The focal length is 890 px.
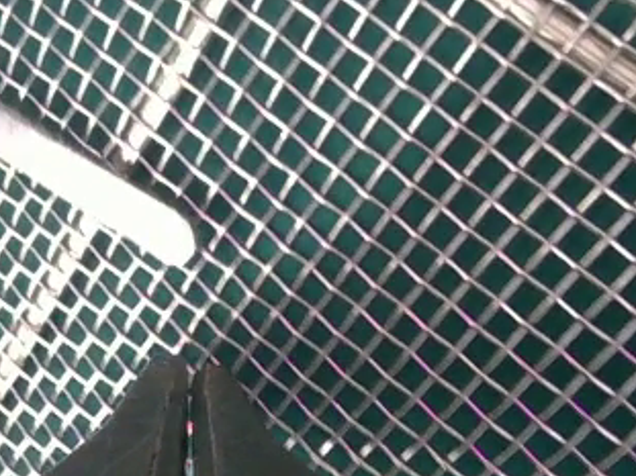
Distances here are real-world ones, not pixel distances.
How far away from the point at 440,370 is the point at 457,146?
0.034m

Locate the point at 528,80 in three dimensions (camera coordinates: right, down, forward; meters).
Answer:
(0.028, -0.021, 0.124)

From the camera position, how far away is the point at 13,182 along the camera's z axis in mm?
161

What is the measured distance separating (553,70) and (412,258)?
0.108 feet

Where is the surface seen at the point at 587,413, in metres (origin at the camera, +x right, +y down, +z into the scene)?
(0.038, 0.025, 0.130)

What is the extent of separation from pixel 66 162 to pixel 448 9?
0.069 metres

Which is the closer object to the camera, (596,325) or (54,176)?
(596,325)

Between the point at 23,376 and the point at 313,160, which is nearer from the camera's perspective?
the point at 313,160

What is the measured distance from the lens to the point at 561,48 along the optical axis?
12.2cm

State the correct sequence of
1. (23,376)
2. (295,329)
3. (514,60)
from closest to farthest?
(514,60) < (295,329) < (23,376)

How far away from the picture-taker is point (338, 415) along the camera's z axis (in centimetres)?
14.5

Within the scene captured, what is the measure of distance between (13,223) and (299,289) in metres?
0.059

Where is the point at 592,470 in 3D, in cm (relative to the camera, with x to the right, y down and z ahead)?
(3.9, 3.3, 13.1)

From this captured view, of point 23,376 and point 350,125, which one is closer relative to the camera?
point 350,125

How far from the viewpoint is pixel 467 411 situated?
0.136 m

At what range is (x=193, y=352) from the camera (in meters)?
0.153

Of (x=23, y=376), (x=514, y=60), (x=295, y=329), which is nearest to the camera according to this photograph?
(x=514, y=60)

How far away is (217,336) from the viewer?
15.0 centimetres

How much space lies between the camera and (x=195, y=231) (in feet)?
0.486

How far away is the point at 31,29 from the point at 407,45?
6.8cm

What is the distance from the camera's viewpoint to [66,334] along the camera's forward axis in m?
0.164

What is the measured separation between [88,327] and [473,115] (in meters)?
0.080

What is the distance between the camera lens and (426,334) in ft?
0.448
